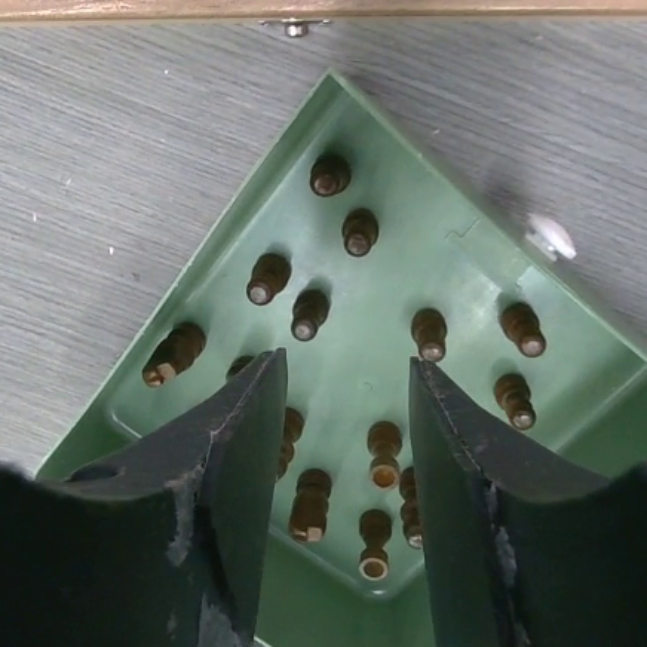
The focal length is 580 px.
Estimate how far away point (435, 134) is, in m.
0.225
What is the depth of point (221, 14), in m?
0.192
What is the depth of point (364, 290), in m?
0.248
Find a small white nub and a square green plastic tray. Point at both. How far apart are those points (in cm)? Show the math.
Small white nub: at (546, 232), depth ~ 19.4 cm
Square green plastic tray: at (615, 407), depth ~ 25.1 cm
Offset in the image plane ~ 8.5 cm
Depth offset = 25.1 - 19.4 = 5.7 cm
Distance = sqrt(offset in the image plane**2 + depth offset**2) = sqrt(8.5**2 + 5.7**2) = 10.2 cm
